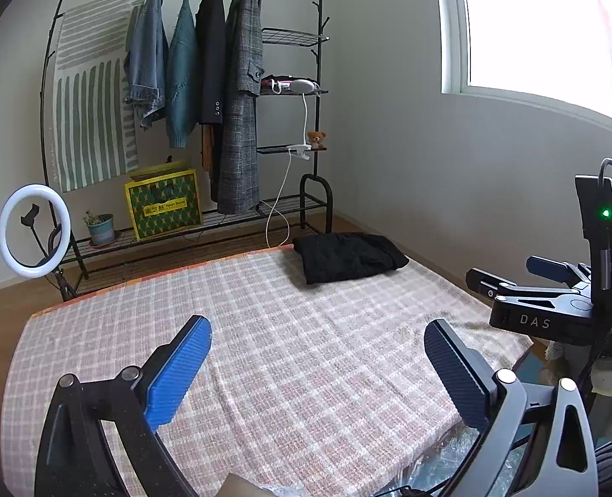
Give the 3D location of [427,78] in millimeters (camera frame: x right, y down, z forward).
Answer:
(611, -865, 1005)

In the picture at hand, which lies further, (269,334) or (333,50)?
(333,50)

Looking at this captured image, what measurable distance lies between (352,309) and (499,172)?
88.6cm

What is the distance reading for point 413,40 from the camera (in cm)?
97.8

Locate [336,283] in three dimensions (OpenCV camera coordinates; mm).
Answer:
(73, 85, 630)

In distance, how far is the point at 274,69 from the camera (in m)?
1.404

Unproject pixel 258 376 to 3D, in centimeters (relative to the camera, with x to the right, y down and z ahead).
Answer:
(-7.8, 20.8, 38.2)

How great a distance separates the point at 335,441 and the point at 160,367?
320mm

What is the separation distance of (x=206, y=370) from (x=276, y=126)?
1537 millimetres

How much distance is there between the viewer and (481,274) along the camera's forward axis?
15.0cm

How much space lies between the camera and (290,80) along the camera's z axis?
1.038 meters

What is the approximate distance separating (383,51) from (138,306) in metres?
1.714

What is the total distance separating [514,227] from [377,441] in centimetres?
100.5

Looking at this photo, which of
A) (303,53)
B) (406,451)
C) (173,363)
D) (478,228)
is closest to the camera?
(173,363)

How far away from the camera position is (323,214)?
193.6 centimetres

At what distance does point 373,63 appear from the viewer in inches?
50.68

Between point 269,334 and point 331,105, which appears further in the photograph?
point 331,105

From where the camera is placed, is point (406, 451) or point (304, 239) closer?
point (406, 451)

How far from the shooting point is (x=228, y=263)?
0.705 meters

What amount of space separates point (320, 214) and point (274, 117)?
772 millimetres

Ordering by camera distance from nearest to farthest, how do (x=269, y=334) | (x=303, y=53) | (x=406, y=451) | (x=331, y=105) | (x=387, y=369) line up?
(x=406, y=451) < (x=387, y=369) < (x=269, y=334) < (x=303, y=53) < (x=331, y=105)

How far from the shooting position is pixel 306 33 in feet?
3.106

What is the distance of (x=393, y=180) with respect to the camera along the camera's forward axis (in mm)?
1429
